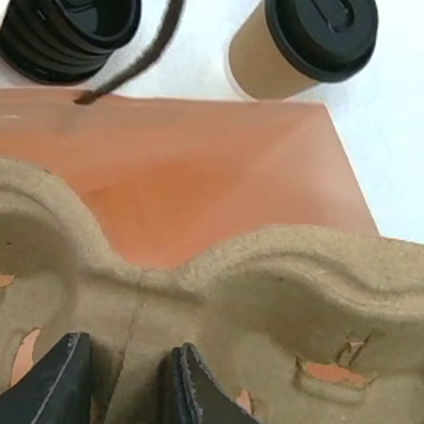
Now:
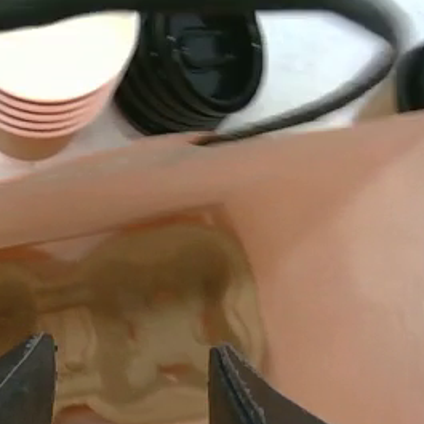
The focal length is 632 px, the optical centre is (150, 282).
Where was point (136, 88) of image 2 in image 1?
[16, 31]
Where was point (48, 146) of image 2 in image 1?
out of view
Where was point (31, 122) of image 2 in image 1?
out of view
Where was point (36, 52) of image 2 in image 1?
out of view
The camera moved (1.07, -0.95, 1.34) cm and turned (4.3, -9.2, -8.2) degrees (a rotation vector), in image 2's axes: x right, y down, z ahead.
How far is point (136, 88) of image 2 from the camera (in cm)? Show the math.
Match in image 1: (16, 31)
Lens distortion: small
Without the rotation = (16, 31) rotated by (-4.3, 9.2, 8.2) degrees = (153, 79)
Disparity in x = 153 - 136 = 17 px
Pixels from centre = 153 - 150 = 3 px
Depth = (focal length * move right - pixels from centre * move ahead) / disparity = (632 * 1.07 - 3 * 1.34) / 17 = (676.24 - 4.02) / 17 = 672.22 / 17 = 39.5 cm
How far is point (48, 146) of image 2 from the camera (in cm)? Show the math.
Match in image 1: out of view, so can't triangulate
Depth by eye ≈ 38.2 cm
